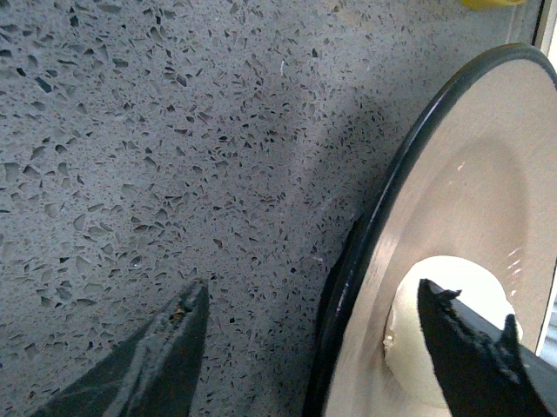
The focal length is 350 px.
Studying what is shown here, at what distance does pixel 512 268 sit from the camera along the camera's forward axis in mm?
210

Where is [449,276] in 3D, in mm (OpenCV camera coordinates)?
(62, 23, 125)

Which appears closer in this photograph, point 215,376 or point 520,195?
point 215,376

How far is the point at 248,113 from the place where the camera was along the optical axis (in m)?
0.107

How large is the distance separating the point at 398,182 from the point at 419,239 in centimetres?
8.0

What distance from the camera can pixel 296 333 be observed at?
0.137 m

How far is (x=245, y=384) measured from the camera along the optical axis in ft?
0.406

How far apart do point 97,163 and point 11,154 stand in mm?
16

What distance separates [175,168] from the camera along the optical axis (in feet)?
0.310

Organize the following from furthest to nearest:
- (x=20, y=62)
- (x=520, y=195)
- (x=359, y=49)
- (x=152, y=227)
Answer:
(x=520, y=195) → (x=359, y=49) → (x=152, y=227) → (x=20, y=62)

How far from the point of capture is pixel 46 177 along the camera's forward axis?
76 mm

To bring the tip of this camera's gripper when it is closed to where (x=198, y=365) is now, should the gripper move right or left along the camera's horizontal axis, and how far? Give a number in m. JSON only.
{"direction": "left", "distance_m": 0.029}

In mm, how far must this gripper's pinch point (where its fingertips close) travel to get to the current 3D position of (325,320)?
30

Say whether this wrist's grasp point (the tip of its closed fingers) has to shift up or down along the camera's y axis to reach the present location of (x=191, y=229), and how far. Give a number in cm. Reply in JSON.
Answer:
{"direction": "up", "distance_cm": 1.8}

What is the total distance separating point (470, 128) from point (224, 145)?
0.083 metres

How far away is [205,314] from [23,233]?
4.8 cm

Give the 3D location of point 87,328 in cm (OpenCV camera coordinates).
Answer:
(-4.8, 2.9, 8.6)

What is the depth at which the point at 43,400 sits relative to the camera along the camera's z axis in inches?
3.23

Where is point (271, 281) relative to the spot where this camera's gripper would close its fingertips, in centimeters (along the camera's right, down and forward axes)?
(-1.1, 0.2, 2.4)

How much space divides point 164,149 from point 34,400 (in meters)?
0.068

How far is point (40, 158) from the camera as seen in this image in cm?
7.4

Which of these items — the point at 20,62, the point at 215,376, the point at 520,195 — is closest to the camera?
the point at 20,62

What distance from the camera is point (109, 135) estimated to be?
0.271 ft

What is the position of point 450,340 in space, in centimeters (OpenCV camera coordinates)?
(4.2, 3.1, 8.3)

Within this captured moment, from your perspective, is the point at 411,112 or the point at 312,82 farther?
the point at 411,112

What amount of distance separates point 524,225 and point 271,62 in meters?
0.181

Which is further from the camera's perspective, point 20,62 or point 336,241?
point 336,241
